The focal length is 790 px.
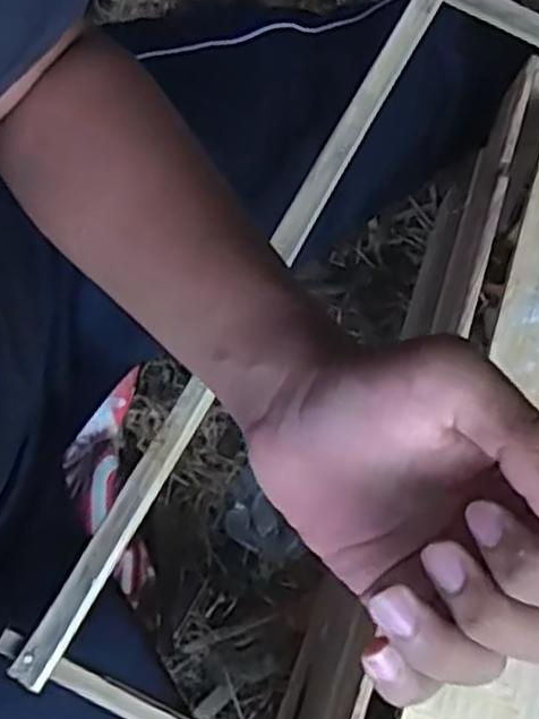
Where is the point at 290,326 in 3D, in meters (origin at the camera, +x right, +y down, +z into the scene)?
(0.009, -0.014, 0.298)

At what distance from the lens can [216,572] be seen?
83.1 centimetres

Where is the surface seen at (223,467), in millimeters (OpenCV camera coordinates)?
(-42, 98, 785)

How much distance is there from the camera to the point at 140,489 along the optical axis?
18.49 inches

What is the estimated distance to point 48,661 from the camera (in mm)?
456

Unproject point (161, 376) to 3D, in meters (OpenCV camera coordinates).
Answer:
(-0.104, 0.012, 0.789)

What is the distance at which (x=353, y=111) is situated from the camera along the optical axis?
505 mm

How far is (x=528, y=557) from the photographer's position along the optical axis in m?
0.237

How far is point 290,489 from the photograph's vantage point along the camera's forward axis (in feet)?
0.972

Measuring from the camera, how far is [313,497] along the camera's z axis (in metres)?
0.292

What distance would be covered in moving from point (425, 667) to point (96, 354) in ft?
1.086

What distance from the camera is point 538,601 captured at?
0.794 feet

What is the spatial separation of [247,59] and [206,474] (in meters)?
0.398

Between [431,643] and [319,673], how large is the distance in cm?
58.7

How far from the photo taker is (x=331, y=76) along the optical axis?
0.564 m
